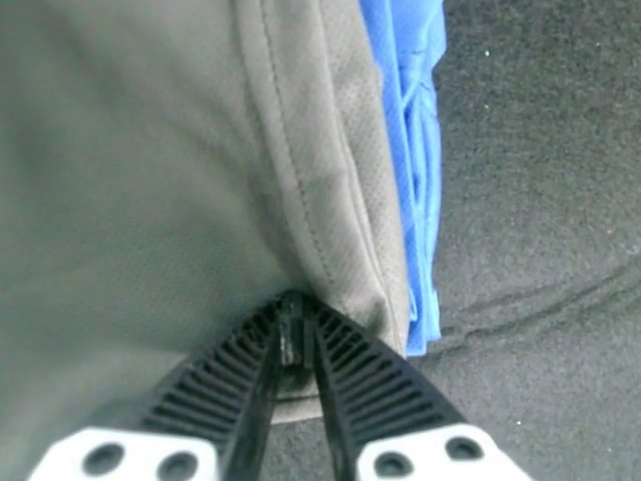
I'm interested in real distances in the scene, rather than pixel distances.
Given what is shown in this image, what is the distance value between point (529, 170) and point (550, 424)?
0.09m

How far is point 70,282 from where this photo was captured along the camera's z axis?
12.2cm

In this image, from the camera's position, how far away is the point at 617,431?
0.537 feet

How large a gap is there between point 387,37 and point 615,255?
0.11 meters

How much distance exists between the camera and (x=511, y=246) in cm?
15.2

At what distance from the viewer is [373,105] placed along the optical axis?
0.11 metres

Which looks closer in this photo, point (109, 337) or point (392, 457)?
point (392, 457)

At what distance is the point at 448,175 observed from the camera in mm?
148

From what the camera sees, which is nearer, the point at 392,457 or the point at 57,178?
the point at 392,457

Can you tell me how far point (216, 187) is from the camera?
0.388 feet

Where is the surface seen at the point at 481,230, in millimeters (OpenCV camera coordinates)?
(55, -1, 151)

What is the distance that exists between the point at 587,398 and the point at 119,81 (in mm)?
180

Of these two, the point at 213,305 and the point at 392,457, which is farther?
the point at 213,305

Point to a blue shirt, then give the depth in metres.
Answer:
(412, 150), 0.128 metres

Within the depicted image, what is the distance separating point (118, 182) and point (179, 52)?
37 mm

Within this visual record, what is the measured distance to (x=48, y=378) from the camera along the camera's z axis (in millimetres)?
125

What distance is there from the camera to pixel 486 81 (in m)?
0.14

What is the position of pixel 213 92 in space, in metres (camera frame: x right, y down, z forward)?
(-0.025, -0.034, 0.110)
